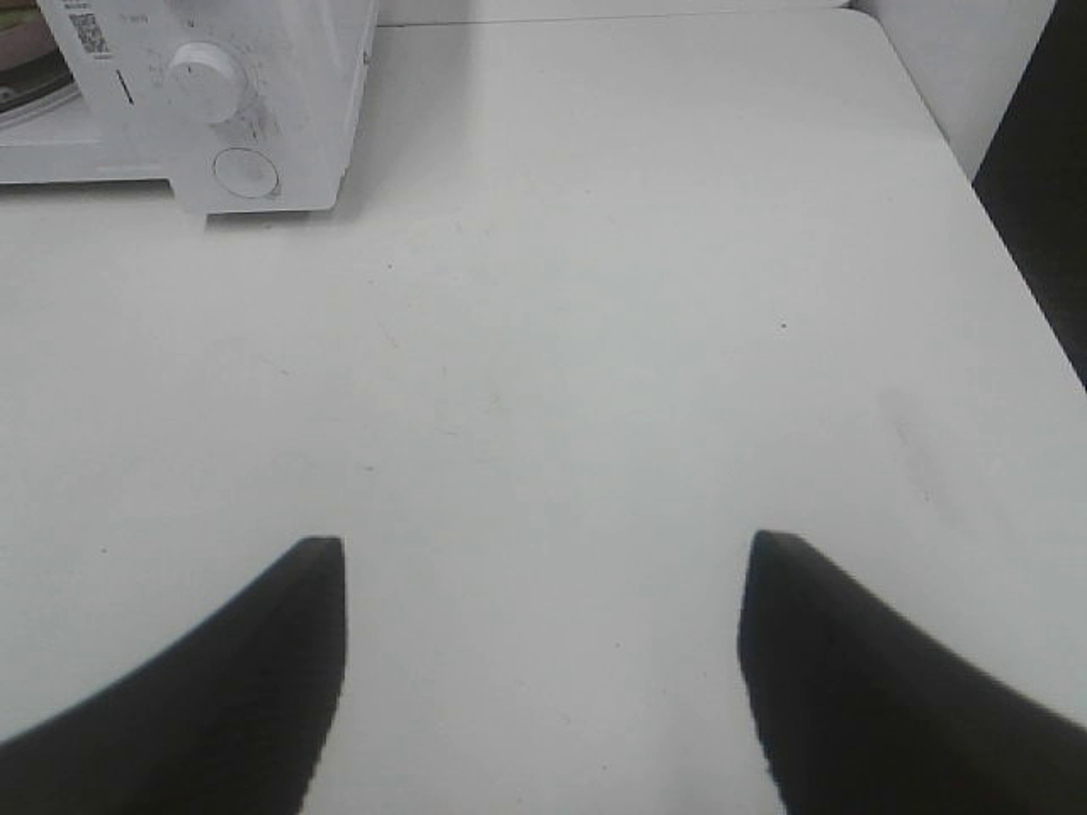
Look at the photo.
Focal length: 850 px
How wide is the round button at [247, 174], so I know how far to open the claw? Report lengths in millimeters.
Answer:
36
